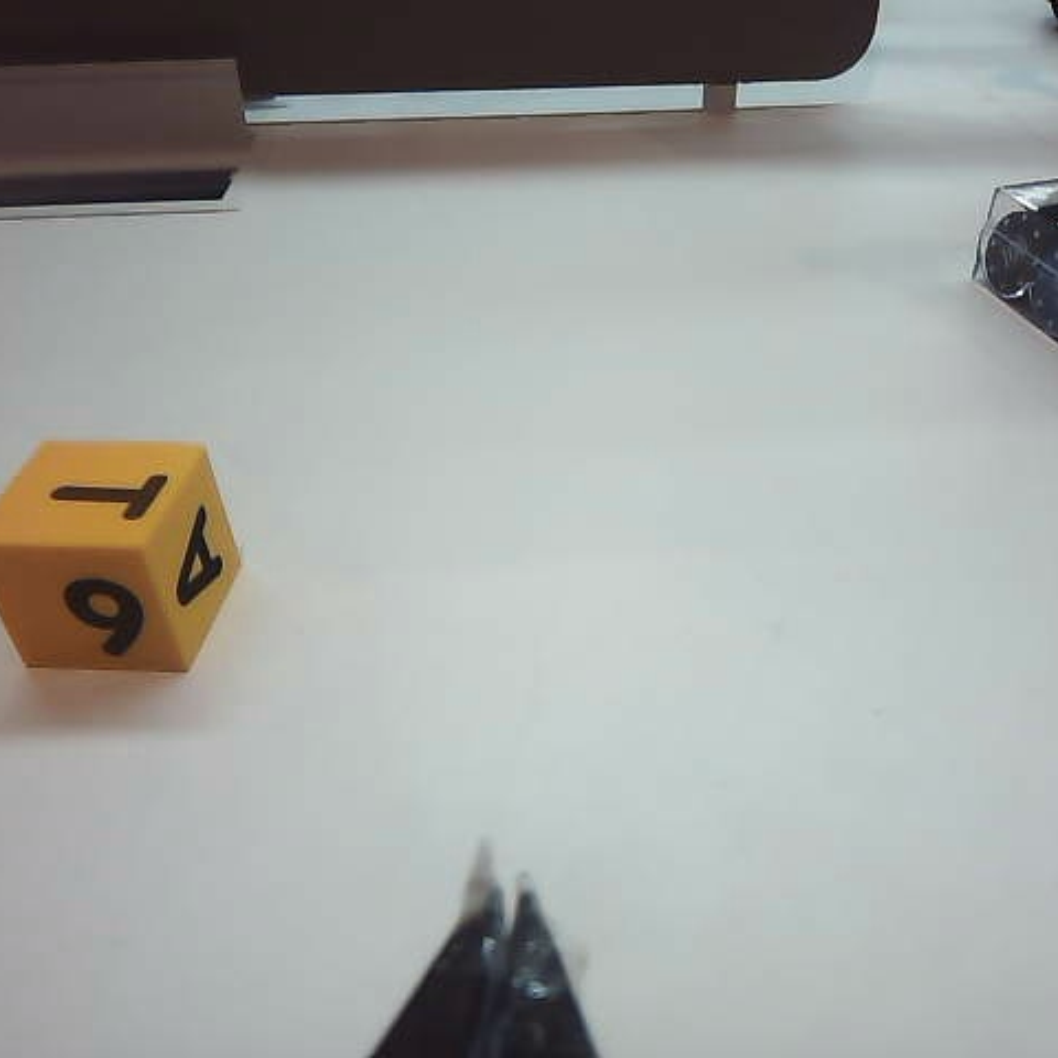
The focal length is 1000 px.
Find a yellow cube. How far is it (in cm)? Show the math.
Location: (104, 552)
Endpoints: (102, 441), (102, 666)
Size in pixels = 666 − 441 = 225 px
Real size ≈ 6.8 cm
Depth = focal length × real size ÷ size in pixels = 1000 × 6.8 ÷ 225 = 30.2 cm
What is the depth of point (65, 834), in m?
0.261
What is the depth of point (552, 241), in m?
0.551
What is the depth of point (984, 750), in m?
0.282
